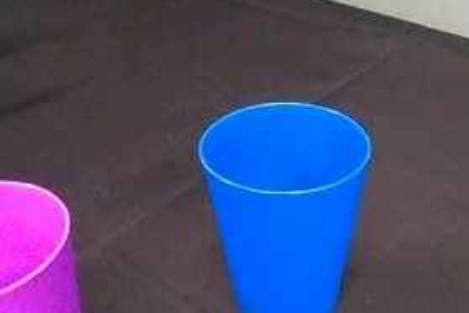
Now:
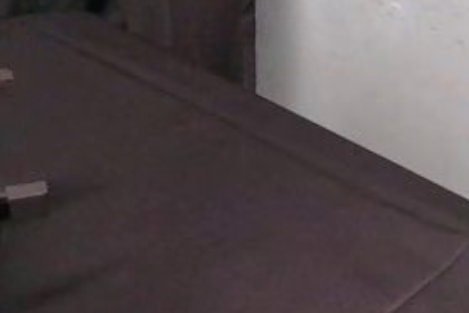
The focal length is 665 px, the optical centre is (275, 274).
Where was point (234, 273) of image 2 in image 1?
[190, 77]
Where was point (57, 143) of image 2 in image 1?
[12, 8]
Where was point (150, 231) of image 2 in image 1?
[109, 58]
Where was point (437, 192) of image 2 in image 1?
[366, 14]
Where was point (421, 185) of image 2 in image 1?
[351, 11]
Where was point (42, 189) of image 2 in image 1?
out of view
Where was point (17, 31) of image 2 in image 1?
out of view
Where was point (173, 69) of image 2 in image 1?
out of view
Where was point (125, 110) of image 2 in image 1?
out of view
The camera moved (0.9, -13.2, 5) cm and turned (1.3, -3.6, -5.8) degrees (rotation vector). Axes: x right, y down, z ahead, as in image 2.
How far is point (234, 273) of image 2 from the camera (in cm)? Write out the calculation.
Match in image 1: (190, 77)
Lens distortion: small
With the camera's turn undone = (190, 77) rotated by (-1.3, 3.6, 5.8) degrees = (252, 89)
Disparity in y = 89 − 273 = -184 px
Pixels from centre = 89 − 274 = -185 px
Depth = (focal length × move down − pixels from centre × move ahead) / disparity = (665 × (-13.2) − (-185) × 5) / (-184) = (-8778 − (-925)) / (-184) = -7853 / (-184) = 42.7 cm
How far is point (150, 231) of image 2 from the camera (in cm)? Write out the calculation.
Match in image 1: (109, 58)
Lens distortion: small
With the camera's turn undone = (109, 58) rotated by (-1.3, 3.6, 5.8) degrees = (175, 64)
Disparity in y = 64 − 231 = -167 px
Pixels from centre = 64 − 274 = -210 px
Depth = (focal length × move down − pixels from centre × move ahead) / disparity = (665 × (-13.2) − (-210) × 5) / (-167) = (-8778 − (-1050)) / (-167) = -7728 / (-167) = 46.3 cm
